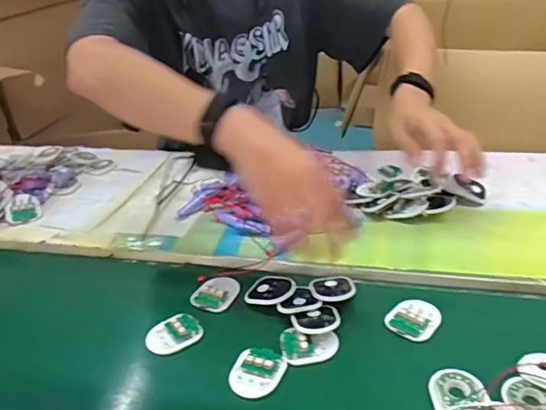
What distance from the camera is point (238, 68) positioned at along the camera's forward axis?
3.072ft

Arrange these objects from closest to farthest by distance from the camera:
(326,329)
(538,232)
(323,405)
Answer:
(323,405), (326,329), (538,232)

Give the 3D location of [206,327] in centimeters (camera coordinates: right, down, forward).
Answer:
(-7.5, 13.8, 55.9)

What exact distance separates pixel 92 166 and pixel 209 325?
50.9cm

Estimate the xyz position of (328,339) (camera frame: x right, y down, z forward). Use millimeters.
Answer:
(58, 141, 522)

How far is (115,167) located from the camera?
94.3 cm

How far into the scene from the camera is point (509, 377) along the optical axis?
46.1cm

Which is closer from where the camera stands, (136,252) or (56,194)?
(136,252)

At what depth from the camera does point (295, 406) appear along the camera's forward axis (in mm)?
463

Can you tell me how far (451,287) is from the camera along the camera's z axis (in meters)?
0.580

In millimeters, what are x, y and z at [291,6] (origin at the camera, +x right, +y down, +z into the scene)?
(35, -369, 925)

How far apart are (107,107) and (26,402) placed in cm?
100.6

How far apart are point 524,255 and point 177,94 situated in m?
0.561

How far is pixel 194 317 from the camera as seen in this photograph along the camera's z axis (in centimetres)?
57.1

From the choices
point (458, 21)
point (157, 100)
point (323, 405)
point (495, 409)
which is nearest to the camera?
point (495, 409)

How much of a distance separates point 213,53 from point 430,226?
19.90 inches

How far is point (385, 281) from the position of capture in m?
0.592

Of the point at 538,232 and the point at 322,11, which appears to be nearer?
the point at 538,232

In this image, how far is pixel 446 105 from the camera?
3.523 feet

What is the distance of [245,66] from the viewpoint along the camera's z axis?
3.079 ft

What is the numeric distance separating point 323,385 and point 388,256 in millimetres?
205

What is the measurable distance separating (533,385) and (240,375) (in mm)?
269
